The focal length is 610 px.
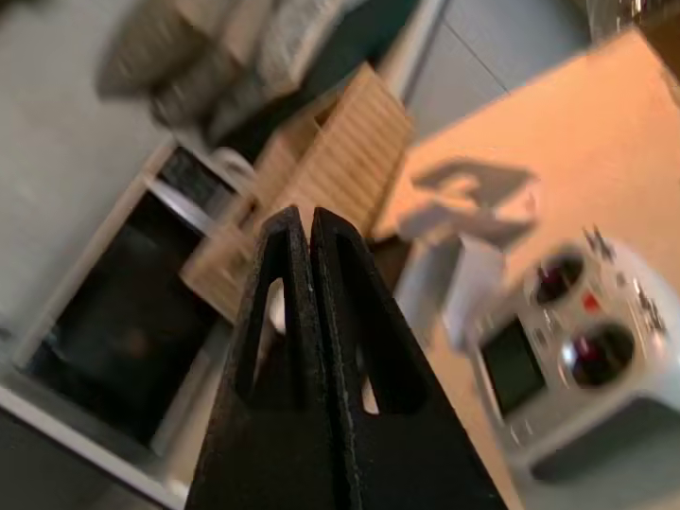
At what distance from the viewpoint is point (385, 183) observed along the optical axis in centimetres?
98.9

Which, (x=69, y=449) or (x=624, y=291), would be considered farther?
(x=69, y=449)

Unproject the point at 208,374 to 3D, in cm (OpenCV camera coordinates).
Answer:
(-22.5, 20.0, 102.4)

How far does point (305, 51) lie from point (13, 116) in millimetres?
702

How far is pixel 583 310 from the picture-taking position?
0.482 meters

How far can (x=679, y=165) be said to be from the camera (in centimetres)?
60.1

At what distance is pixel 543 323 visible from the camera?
50.7 centimetres

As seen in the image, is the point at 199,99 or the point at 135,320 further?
the point at 199,99

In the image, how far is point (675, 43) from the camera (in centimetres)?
54.0

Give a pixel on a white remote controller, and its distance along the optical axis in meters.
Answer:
(594, 350), 0.454 meters

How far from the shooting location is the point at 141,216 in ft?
3.409

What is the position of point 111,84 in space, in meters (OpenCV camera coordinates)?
(-0.592, -0.441, 1.513)

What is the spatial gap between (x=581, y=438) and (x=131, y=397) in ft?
2.336

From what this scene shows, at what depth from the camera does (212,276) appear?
972 mm

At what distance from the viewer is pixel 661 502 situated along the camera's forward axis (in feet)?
1.362

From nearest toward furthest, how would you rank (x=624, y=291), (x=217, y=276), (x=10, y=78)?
1. (x=624, y=291)
2. (x=217, y=276)
3. (x=10, y=78)

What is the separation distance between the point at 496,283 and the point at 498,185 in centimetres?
14.6

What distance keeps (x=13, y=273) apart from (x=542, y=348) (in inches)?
45.90
